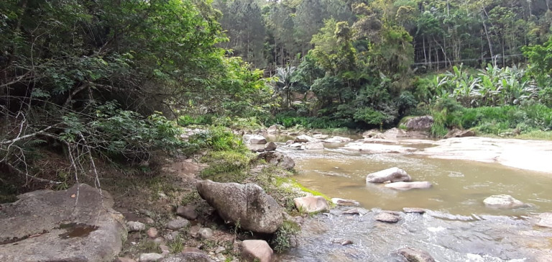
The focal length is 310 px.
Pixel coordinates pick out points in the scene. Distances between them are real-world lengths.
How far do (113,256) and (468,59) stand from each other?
4360 centimetres

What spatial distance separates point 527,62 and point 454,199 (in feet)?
121

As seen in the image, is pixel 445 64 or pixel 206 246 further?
pixel 445 64

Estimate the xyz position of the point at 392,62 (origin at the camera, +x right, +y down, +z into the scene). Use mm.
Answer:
(10076, -5921, 27141)

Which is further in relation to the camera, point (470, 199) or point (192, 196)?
point (470, 199)

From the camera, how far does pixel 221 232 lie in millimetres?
4328

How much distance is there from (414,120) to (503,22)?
22.9m

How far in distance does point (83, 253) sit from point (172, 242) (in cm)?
110

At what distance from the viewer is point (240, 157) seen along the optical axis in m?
9.10

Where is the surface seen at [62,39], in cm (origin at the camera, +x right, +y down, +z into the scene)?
(-312, -134, 460)

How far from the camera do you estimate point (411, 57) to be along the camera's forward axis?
88.7ft

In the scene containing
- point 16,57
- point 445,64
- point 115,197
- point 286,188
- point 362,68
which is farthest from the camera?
point 445,64

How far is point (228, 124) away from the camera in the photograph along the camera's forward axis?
805cm

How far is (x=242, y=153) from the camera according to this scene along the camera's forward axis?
407 inches

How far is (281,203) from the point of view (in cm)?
578

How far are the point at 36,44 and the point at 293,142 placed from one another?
50.9 feet

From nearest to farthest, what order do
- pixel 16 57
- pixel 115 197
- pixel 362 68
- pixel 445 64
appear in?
pixel 16 57 → pixel 115 197 → pixel 362 68 → pixel 445 64

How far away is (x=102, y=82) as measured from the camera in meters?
5.26

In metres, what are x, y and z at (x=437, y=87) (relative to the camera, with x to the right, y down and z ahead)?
(13.74, -3.70, 26.78)

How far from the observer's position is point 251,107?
6801mm

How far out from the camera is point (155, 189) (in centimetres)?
523

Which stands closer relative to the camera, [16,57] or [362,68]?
[16,57]

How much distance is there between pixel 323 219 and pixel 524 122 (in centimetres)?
2014
